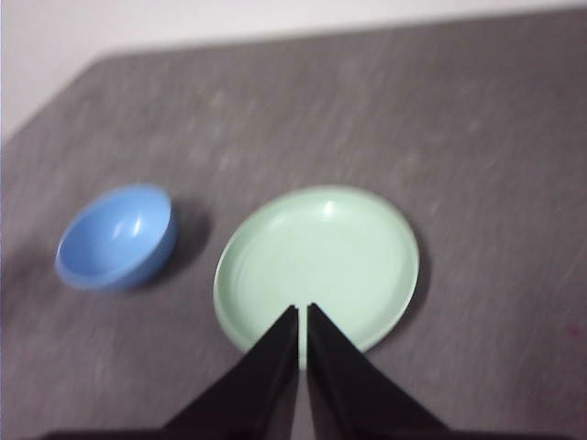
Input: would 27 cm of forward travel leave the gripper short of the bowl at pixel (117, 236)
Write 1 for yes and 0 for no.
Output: 1
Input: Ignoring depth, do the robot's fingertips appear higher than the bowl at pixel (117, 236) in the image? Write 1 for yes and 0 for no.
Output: 0
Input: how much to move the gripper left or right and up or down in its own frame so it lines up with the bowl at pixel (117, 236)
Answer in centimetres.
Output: 22.5 cm left and 13.4 cm down
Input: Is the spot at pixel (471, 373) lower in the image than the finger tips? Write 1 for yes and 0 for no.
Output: 1
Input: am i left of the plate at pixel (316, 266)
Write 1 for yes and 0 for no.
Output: 1
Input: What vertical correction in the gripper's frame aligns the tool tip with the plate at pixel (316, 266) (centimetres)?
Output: 12.7 cm down
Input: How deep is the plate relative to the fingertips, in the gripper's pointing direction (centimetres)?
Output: about 27.4 cm
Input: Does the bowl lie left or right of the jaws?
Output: left
